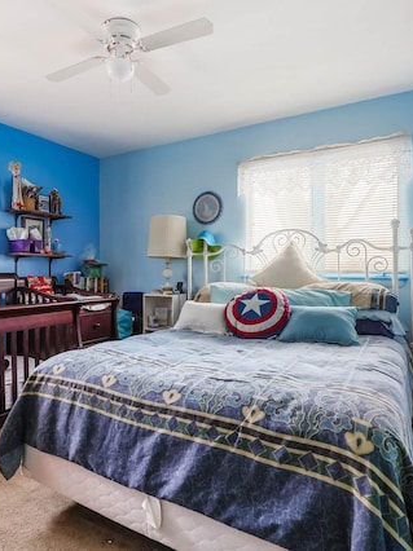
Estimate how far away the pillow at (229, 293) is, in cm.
317.2
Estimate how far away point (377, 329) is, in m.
2.52
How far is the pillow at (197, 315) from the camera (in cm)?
279.3
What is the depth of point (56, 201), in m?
3.95
